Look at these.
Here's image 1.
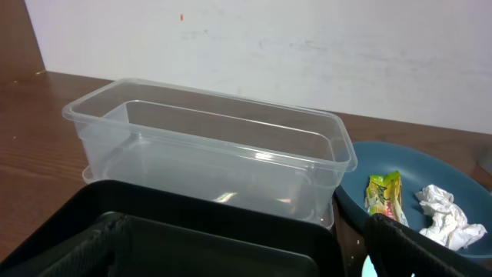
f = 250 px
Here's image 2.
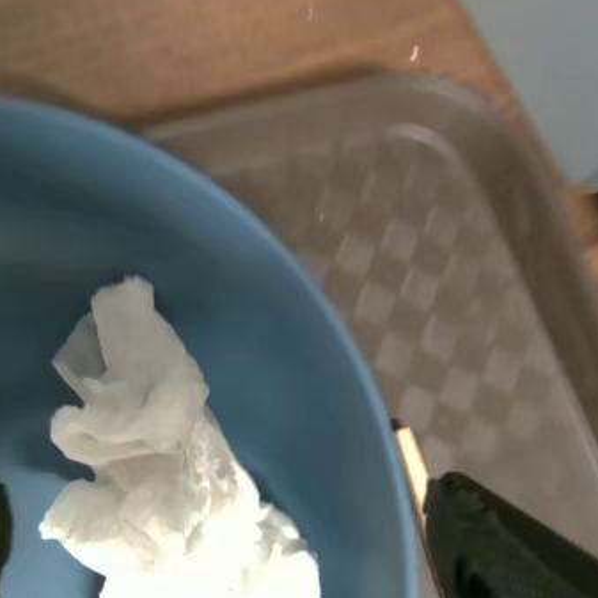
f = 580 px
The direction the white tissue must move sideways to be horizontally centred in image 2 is right.
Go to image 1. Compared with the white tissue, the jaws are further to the left in the image.
